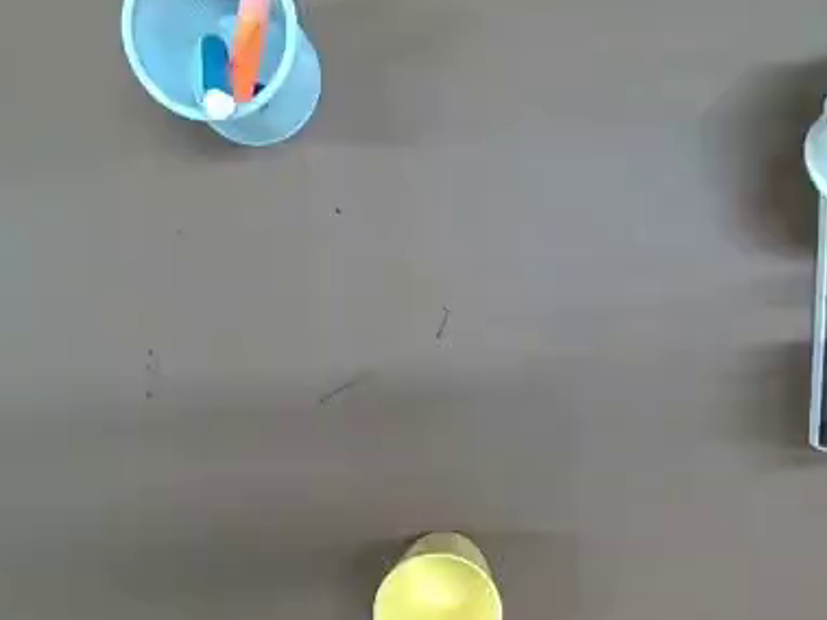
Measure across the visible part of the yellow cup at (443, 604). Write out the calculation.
Actual size ≈ 7.7 cm
Edges: (374, 604), (502, 604)
Apparent size = 502 - 374 = 128 px
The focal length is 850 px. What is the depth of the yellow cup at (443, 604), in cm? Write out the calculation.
Distance = focal length × actual size / apparent size = 850 × 7.7 / 128 = 51.1 cm
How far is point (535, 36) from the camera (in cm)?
52.4
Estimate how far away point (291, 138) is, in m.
0.535
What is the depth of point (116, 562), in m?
0.583
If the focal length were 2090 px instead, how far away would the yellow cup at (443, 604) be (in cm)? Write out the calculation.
Distance = focal length × actual size / apparent size = 2090 × 7.7 / 128 = 125.7 cm
